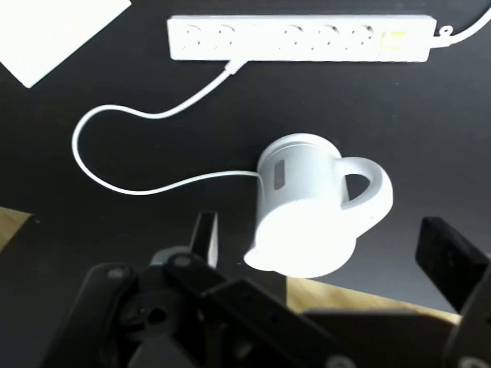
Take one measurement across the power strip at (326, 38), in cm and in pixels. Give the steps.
Real span ≈ 32.7 cm
Endpoints: (169, 38), (433, 38)
Apparent span = 433 − 169 = 264 px
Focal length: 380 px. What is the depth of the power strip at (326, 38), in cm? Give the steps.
Depth = focal length × real span / apparent span = 380 × 32.7 / 264 = 47.1 cm
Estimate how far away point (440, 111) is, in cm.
53.9
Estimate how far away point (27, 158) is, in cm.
63.3
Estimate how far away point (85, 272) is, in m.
0.75
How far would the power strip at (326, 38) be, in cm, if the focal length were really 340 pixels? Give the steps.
Depth = focal length × real span / apparent span = 340 × 32.7 / 264 = 42.1 cm
